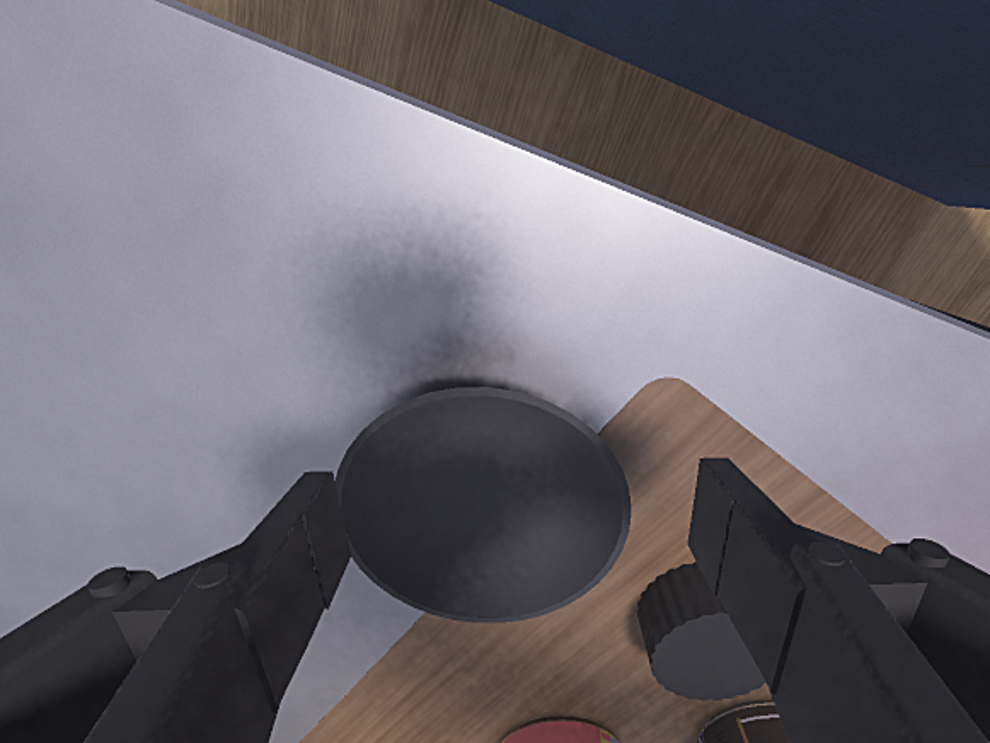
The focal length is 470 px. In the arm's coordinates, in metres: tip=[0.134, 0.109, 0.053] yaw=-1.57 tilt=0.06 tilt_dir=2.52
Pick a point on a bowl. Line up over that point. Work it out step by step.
Bowl: pixel (483, 505)
Where the gripper would land: (520, 401)
Gap right in the picture ≈ -0.017 m
Gap up in the picture ≈ -0.056 m
Picture right, in the arm's axes = (cos(yaw), sin(yaw)) = (cos(-1.57), sin(-1.57)) = (0.001, -1.000)
Picture up, in the arm's axes = (-sin(yaw), cos(yaw)) = (1.000, 0.001)
Move = gap right * picture right + gap up * picture up = -0.017 * (0.001, -1.000) + (-0.056) * (1.000, 0.001) = (-0.056, 0.017) m
Target = tip + move = (0.134, 0.109) + (-0.056, 0.017) = (0.078, 0.126) m
Length of the move = sqrt((-0.056)^2 + 0.017^2) = 0.059 m
Lined up before moving (within 0.02 m)? 0.059 >= 0.02, so no
